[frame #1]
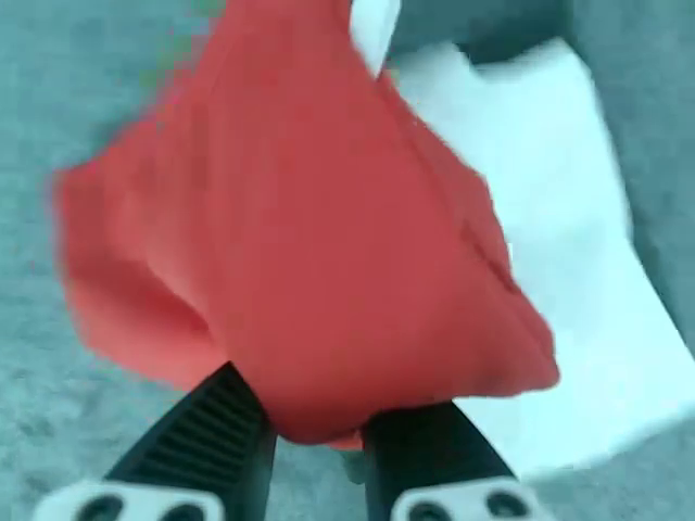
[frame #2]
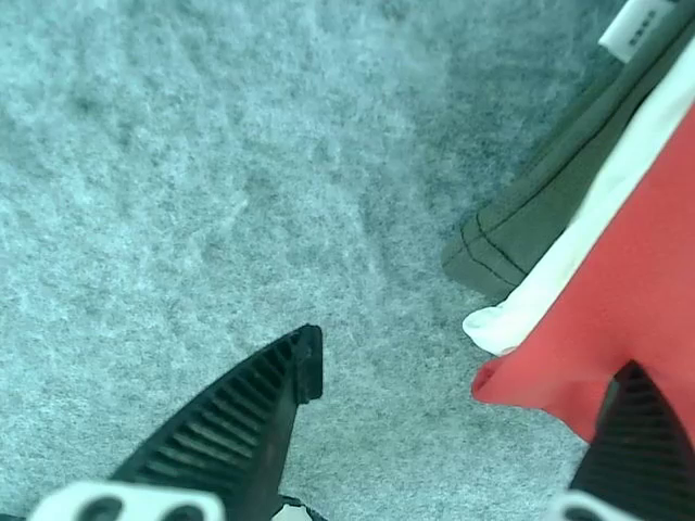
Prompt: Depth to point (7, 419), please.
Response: about 210 mm

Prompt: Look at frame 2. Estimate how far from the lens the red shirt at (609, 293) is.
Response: about 111 mm

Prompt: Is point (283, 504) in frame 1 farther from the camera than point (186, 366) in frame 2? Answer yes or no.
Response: yes

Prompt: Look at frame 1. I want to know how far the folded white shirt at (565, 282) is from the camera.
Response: about 206 mm

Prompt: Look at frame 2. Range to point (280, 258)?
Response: about 166 mm

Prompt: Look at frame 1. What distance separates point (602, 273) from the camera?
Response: about 205 mm

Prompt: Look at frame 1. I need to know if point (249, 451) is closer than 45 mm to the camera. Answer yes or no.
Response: no

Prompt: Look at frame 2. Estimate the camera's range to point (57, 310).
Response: about 180 mm

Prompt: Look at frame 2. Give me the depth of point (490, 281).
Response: about 146 mm

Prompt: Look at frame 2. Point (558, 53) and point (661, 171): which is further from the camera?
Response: point (558, 53)

